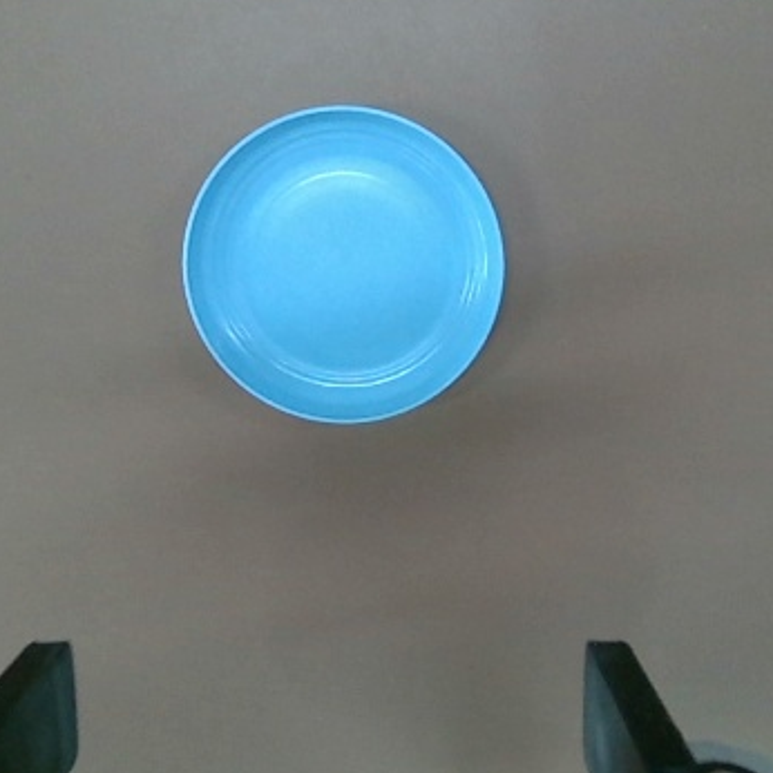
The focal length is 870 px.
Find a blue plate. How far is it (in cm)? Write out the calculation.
Position in the image: (347, 262)
Opposite edges: (182, 265), (506, 265)
Size in pixels = 506 - 182 = 324 px
True size ≈ 19.8 cm
Distance from the camera = focal length * true size / size in pixels = 870 * 19.8 / 324 = 53.2 cm
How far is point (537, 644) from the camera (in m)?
0.61
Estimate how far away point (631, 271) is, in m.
0.56
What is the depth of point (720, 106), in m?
0.53
